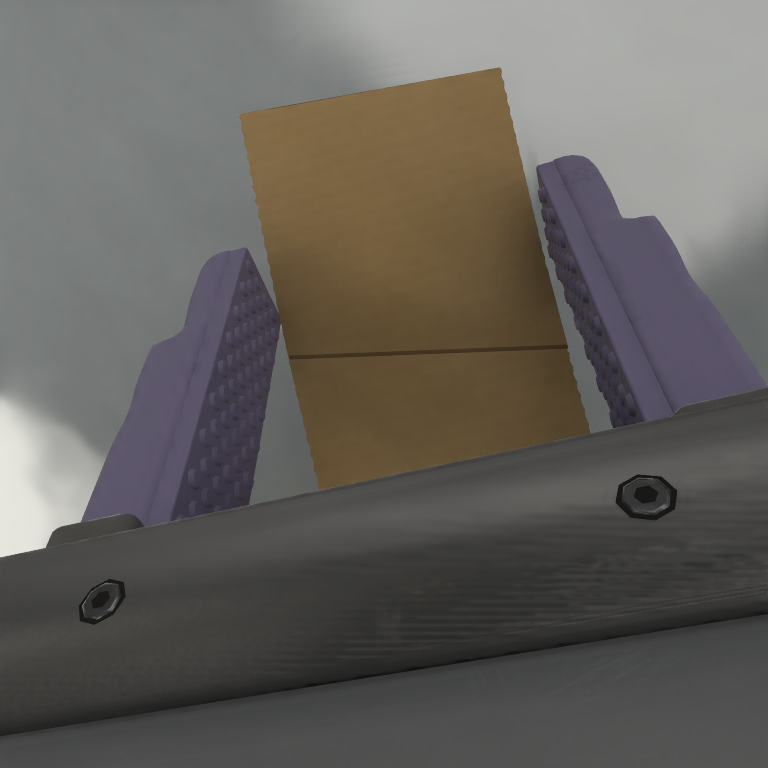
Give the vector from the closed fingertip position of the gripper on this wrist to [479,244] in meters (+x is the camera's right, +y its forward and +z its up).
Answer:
(0.017, 0.001, 0.001)

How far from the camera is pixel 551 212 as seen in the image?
125mm

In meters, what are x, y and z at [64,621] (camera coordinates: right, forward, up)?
(-0.030, 0.067, -0.022)

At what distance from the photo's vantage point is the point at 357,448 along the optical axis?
15.4 cm

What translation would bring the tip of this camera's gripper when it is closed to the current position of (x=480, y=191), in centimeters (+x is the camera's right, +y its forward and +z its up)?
(1.7, 0.1, 1.2)

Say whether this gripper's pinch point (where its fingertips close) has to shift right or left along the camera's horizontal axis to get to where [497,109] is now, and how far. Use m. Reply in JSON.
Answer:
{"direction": "right", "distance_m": 0.021}

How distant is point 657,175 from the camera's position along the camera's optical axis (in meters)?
0.20

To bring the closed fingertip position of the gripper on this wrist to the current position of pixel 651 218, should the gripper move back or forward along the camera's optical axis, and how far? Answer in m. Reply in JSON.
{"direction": "back", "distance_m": 0.038}

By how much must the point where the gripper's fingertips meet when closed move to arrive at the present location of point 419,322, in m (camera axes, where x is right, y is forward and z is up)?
(0.004, 0.002, -0.015)

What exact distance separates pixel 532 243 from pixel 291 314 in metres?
0.05

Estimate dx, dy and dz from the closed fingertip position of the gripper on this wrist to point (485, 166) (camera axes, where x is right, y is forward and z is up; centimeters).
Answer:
(1.8, 0.1, 1.7)

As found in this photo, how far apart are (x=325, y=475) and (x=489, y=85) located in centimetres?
9.1

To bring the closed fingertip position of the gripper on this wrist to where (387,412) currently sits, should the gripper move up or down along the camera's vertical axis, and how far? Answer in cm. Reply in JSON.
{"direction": "down", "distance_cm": 3.5}

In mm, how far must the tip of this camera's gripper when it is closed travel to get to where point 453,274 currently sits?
13

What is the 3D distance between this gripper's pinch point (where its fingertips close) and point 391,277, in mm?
7

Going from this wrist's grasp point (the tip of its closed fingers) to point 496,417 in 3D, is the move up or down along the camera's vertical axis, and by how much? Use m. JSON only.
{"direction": "down", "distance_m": 0.036}

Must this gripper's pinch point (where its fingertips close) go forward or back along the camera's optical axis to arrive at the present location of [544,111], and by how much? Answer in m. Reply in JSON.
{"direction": "forward", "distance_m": 0.054}

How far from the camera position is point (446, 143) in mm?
153

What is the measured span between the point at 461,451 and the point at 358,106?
7.9 centimetres

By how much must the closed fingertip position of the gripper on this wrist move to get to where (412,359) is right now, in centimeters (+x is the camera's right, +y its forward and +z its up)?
(0.3, 0.2, -2.3)
